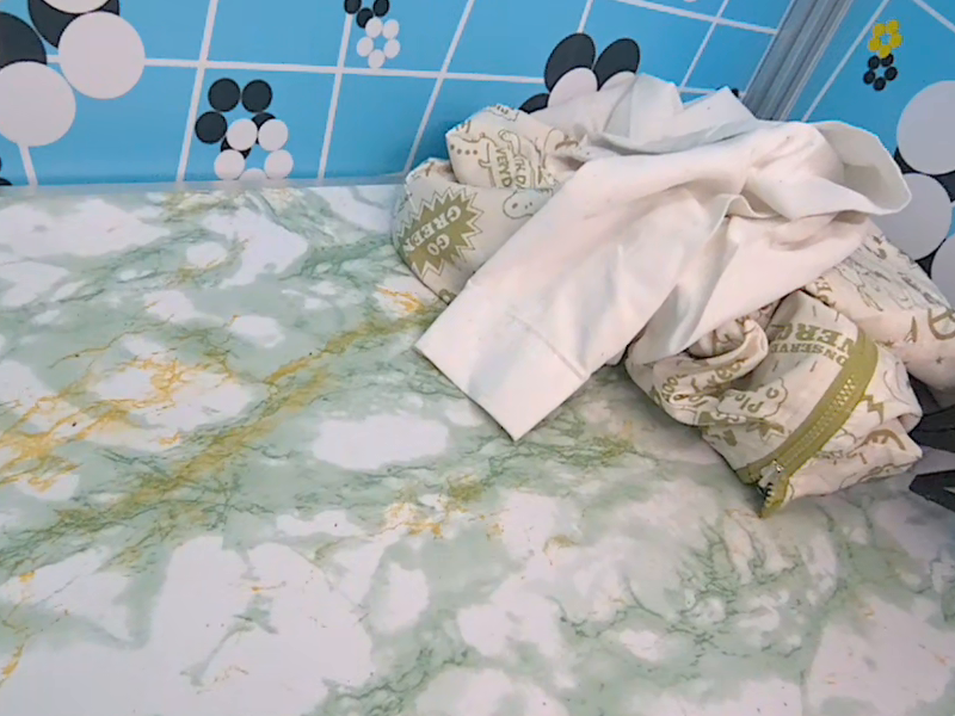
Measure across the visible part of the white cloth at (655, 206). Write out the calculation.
Actual size: about 27.9 cm
Opposite edges: (430, 327), (810, 124)
Apparent size = sqrt((810 - 430)^2 + (327 - 124)^2) = 431 px
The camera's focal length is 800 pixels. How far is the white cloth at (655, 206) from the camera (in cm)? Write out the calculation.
Depth = focal length * actual size / apparent size = 800 * 27.9 / 431 = 51.8 cm
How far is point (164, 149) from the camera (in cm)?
61.6
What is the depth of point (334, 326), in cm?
53.2
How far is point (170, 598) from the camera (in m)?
0.37
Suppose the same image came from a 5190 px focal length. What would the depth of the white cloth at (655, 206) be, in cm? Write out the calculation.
Depth = focal length * actual size / apparent size = 5190 * 27.9 / 431 = 336.0 cm
